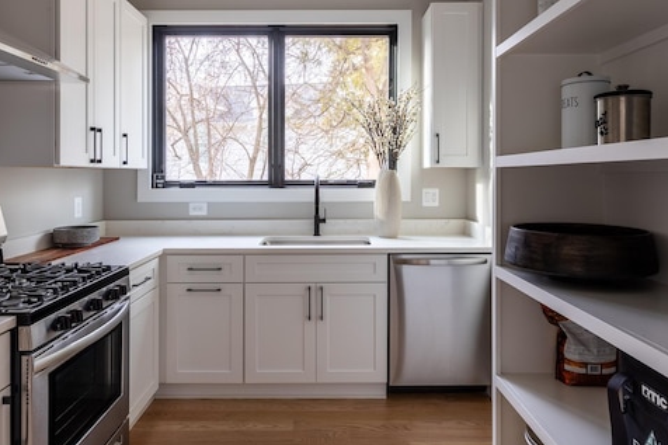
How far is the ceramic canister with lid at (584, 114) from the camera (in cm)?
121.0
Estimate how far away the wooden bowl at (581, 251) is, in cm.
115.4
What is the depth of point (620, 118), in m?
1.032
